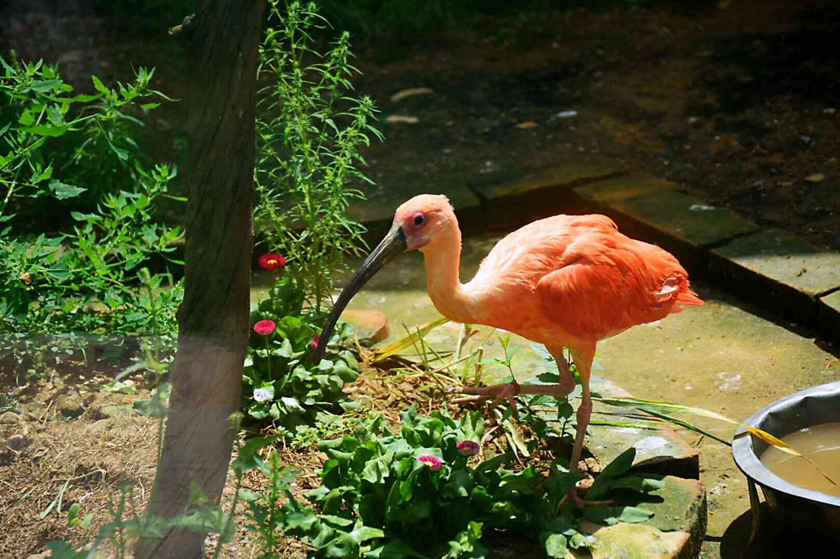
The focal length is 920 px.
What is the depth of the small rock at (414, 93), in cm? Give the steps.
Edge pixels: (390, 99), (431, 88)
True size ≈ 35.7 cm
Size in the image = √((431 - 390)² + (99 - 88)²) = 42 px
Depth = focal length · true size / size in the image = 920 · 35.7 / 42 = 782.0 cm
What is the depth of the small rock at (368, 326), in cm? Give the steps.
Edge pixels: (347, 309), (384, 340)
True size ≈ 21.8 cm
Size in the image = √((384 - 347)² + (340 - 309)²) = 48 px
Depth = focal length · true size / size in the image = 920 · 21.8 / 48 = 417.8 cm
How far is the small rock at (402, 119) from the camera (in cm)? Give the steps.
Edge pixels: (385, 118), (419, 119)
True size ≈ 26.0 cm
Size in the image = √((419 - 385)² + (119 - 118)²) = 34 px
Depth = focal length · true size / size in the image = 920 · 26.0 / 34 = 703.5 cm
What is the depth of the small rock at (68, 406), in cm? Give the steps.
Edge pixels: (55, 408), (84, 408)
True size ≈ 10.4 cm
Size in the image = 84 - 55 = 29 px
Depth = focal length · true size / size in the image = 920 · 10.4 / 29 = 329.9 cm
